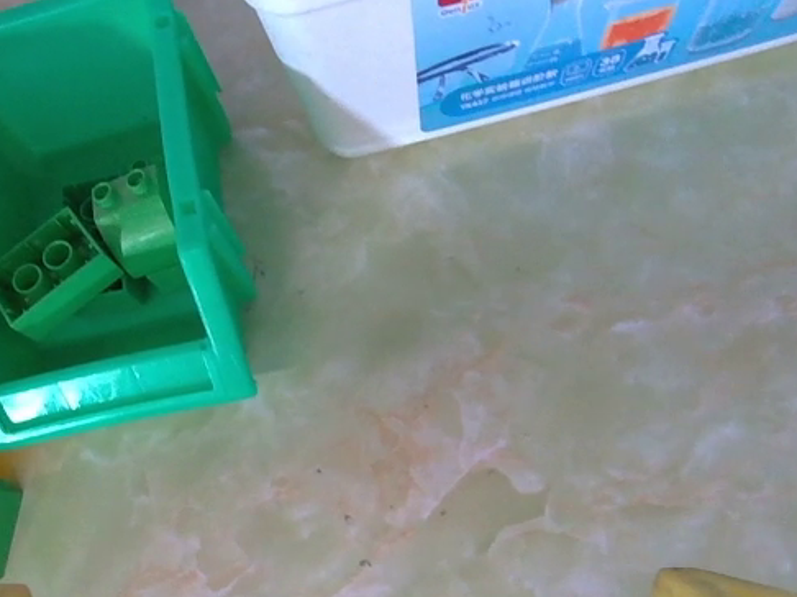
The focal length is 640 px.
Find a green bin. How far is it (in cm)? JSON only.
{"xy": [38, 99], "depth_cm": 30.8}
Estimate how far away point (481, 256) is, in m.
0.283
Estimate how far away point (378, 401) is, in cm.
27.3
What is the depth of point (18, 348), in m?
0.290
